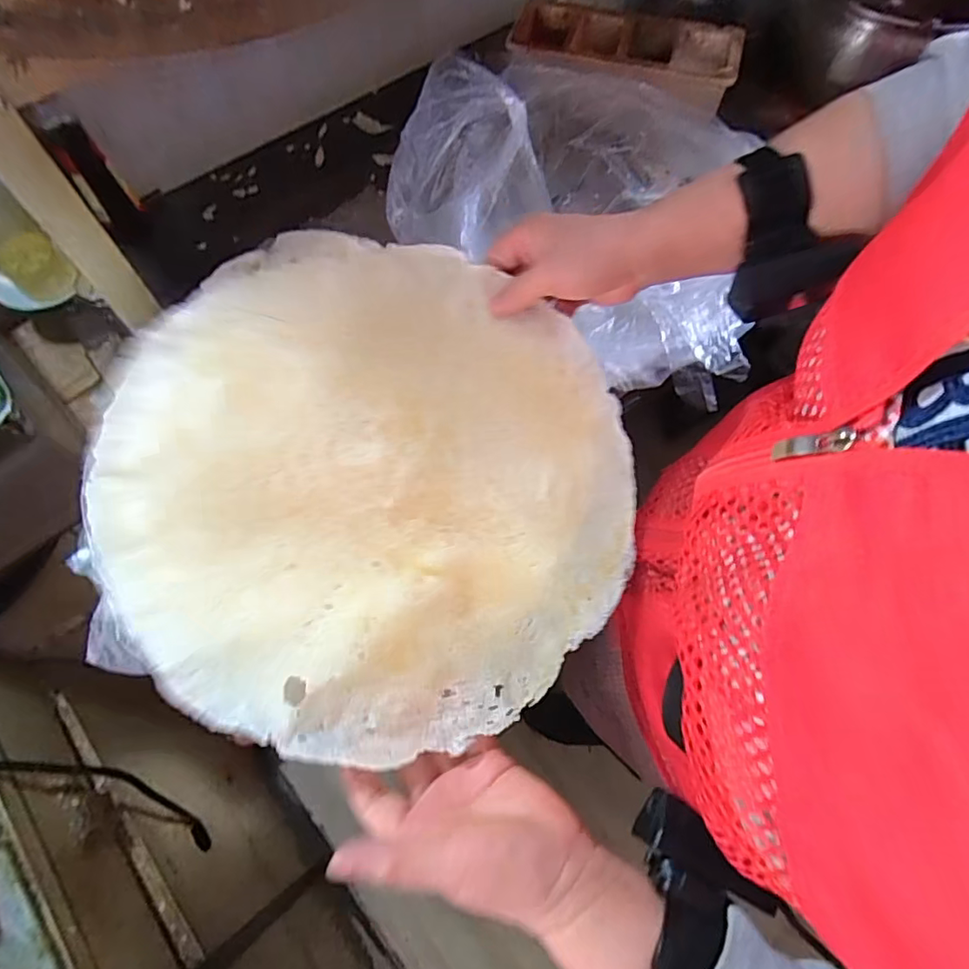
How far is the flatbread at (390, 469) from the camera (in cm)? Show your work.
Endpoints: (84, 500), (634, 500)
Actual size ≈ 37.1 cm
Apparent size = 634 - 84 = 550 px
Focal length ≈ 550 px
Depth = focal length × actual size / apparent size = 550 × 37.1 / 550 = 37.1 cm
